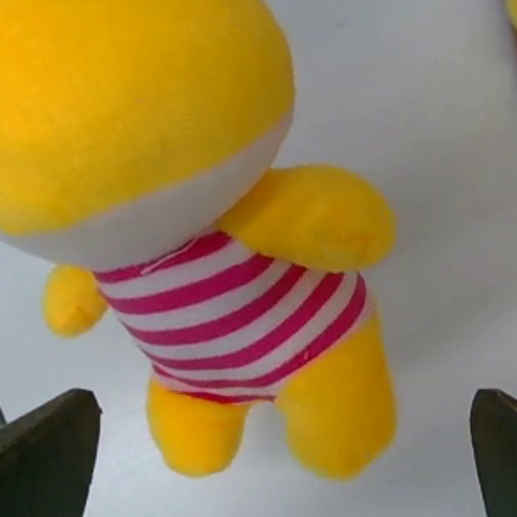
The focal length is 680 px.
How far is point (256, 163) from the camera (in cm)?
16.2
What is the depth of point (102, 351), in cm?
37.9
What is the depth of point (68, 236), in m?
0.156
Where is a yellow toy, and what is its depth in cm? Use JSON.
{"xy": [99, 71], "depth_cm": 13.7}
